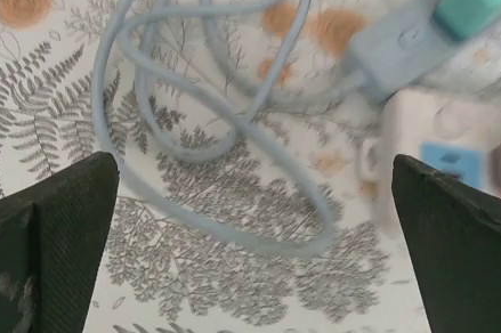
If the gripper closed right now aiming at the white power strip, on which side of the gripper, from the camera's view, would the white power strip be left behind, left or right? Right
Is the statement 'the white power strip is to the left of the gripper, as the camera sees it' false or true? False
